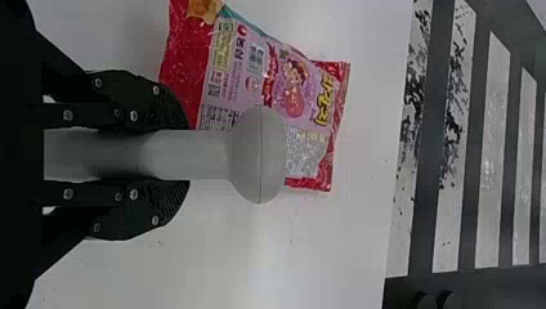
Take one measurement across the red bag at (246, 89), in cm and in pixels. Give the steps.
True span ≈ 22.1 cm
Edge pixels: (166, 50), (336, 133)
Span in pixels = √((336 − 166)² + (133 − 50)²) = 189 px
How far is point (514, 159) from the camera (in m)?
3.03
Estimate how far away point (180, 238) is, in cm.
28.5
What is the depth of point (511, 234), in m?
2.95
